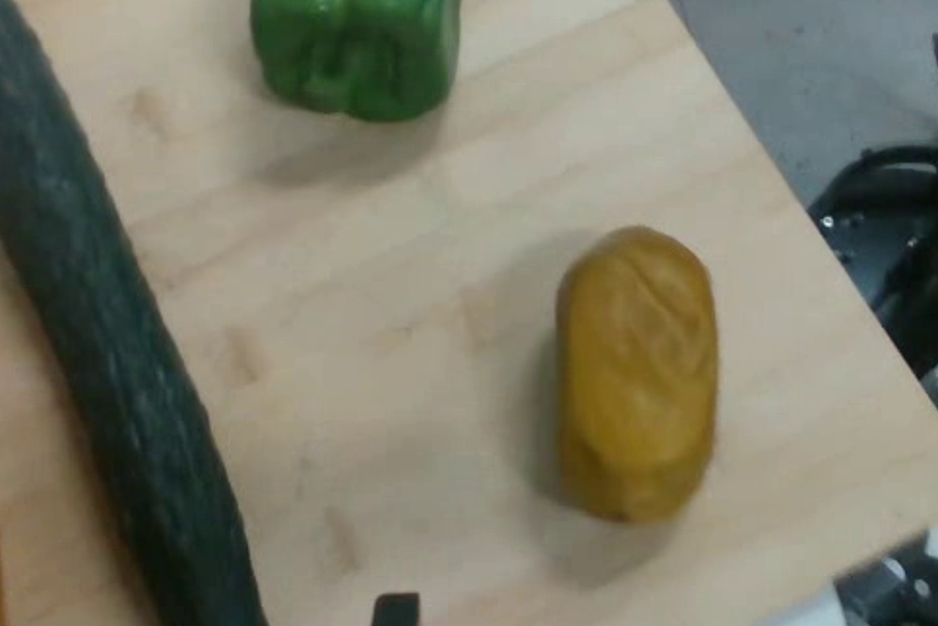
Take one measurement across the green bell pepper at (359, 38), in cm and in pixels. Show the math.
Real size ~ 6.7 cm
Opposite edges: (252, 38), (458, 38)
Size in the image = 458 - 252 = 206 px
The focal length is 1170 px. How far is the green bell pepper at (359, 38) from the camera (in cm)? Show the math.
Distance = focal length * real size / size in the image = 1170 * 6.7 / 206 = 38.1 cm
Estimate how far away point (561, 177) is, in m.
0.408
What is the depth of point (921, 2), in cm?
106.8
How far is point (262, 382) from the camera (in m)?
0.386
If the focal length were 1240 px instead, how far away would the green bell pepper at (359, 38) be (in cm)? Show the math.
Distance = focal length * real size / size in the image = 1240 * 6.7 / 206 = 40.3 cm
